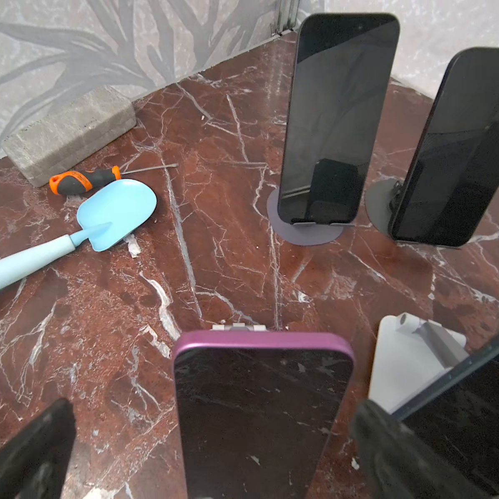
Prompt: If this photo were flipped top-to-bottom, which side of the grey brick @ 71,134 would the purple phone @ 263,410 be on: left or right?
Response: right

Prompt: Assuming the lens faces south, is the grey brick @ 71,134 west or east of the purple phone @ 263,410?
Response: east

Prompt: With equal real widths, which would appear wider in the image: the grey brick @ 71,134 or the purple phone @ 263,410?
Response: the purple phone

Prompt: Suppose you skip the purple phone @ 263,410 except when it is nearer the camera than the small orange screwdriver @ 84,179. Do you skip the purple phone @ 263,410?
Response: no

